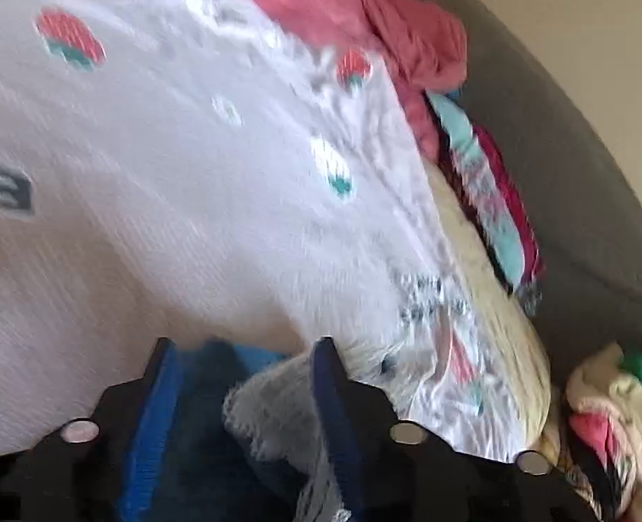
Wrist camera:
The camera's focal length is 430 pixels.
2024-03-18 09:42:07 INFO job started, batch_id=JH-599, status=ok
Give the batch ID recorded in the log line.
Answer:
The batch ID is JH-599.
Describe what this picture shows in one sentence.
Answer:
A close-up view shows dark gripper jaws near a pale cloth printed with strawberries, with more colourful fabrics piled beside it against a grey surface.
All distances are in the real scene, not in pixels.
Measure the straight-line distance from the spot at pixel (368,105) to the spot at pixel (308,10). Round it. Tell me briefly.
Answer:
roughly 30 cm
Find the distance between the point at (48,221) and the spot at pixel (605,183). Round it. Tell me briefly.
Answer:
About 174 cm.
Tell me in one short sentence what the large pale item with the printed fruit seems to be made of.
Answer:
It seems to be made of soft woven or knitted fabric.
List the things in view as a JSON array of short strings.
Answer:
["pale cloth with strawberry print", "pink cloth", "cream cloth", "blue and dark red fabric", "dark blue fabric", "frayed whitish fabric", "pile of mixed fabrics", "grey surface", "black gripper jaws"]
